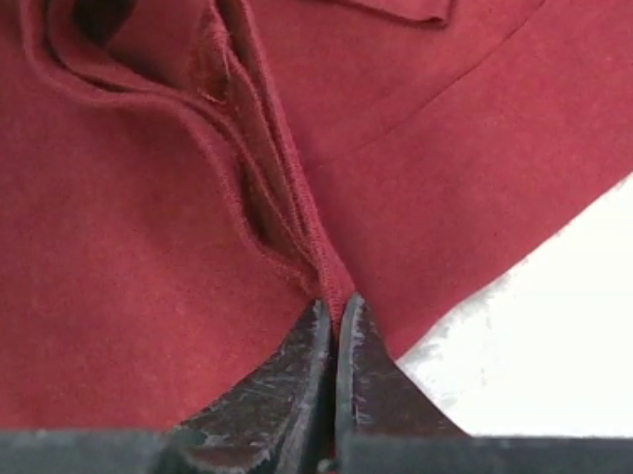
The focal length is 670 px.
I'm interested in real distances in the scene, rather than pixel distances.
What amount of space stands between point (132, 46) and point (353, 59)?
74 millimetres

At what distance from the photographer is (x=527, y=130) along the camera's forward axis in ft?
0.766

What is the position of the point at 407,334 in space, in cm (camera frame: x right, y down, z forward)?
(3.3, 3.5, 23.8)

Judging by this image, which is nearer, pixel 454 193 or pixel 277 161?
pixel 277 161

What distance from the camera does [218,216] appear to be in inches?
8.21

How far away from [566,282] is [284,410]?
193 mm

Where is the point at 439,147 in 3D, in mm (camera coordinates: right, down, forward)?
(44, -32, 234)

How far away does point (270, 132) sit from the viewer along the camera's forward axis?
6.06 inches

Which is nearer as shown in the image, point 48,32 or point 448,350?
point 48,32

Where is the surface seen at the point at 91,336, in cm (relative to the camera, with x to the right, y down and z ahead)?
(-7.3, 3.3, 22.3)

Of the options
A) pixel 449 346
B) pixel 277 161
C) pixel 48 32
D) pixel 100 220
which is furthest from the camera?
pixel 449 346

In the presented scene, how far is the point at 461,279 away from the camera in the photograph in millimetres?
239

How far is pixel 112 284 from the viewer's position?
0.727 feet

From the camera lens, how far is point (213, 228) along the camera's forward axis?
8.26 inches

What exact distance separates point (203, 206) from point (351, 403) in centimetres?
13.2

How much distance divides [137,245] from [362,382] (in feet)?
0.462

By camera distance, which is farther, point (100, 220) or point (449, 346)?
point (449, 346)

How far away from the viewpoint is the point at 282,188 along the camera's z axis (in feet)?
0.514

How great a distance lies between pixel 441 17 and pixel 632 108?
0.254 feet

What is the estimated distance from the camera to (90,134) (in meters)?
0.220

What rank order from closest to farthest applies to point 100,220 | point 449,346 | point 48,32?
point 48,32, point 100,220, point 449,346

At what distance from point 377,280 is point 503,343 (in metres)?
0.059

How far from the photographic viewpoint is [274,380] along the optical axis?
9.8 cm
